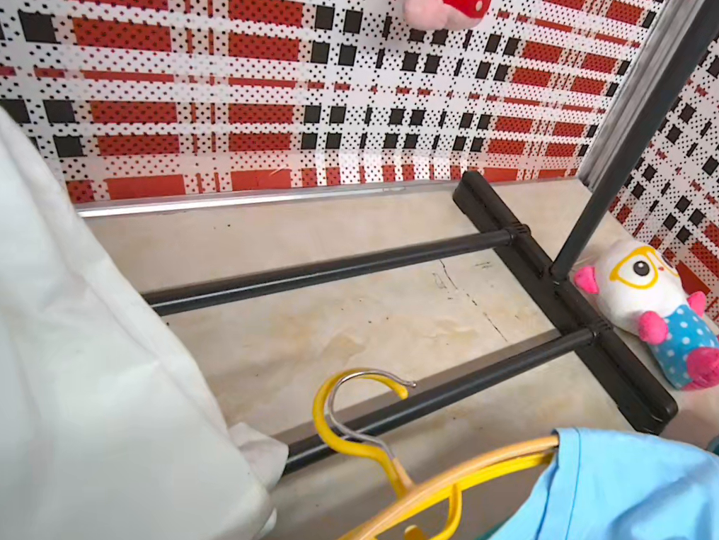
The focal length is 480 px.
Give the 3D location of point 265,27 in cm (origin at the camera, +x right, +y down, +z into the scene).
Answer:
(-8.1, -21.4, 51.7)

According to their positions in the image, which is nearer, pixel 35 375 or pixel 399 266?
pixel 35 375

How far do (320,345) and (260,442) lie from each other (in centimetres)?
12.7

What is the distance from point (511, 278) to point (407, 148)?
23.1 cm

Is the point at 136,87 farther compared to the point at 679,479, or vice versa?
the point at 136,87

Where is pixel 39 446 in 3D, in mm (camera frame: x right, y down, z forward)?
(-148, 82, 267)

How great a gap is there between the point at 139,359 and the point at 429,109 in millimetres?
474

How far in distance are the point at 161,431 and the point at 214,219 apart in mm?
285

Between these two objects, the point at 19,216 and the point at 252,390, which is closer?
the point at 19,216

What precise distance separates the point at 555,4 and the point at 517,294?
0.353 meters

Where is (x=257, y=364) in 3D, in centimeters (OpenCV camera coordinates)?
(-8.0, 7.7, 42.9)

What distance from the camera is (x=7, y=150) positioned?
0.818 feet

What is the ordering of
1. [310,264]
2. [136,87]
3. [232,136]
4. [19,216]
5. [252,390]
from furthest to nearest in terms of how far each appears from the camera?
[232,136], [136,87], [310,264], [252,390], [19,216]

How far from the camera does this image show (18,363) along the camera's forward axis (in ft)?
0.830

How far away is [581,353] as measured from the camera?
0.487 metres

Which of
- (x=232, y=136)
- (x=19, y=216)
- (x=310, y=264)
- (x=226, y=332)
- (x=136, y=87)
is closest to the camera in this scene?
(x=19, y=216)

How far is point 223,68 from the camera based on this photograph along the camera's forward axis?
1.737ft

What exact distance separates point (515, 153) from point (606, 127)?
0.185 meters

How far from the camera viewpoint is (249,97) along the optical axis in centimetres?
56.0

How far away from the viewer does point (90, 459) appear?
0.281 m

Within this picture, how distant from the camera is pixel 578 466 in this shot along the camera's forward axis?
10.18 inches

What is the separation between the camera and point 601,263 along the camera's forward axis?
1.740 ft

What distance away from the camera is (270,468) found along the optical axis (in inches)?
12.67
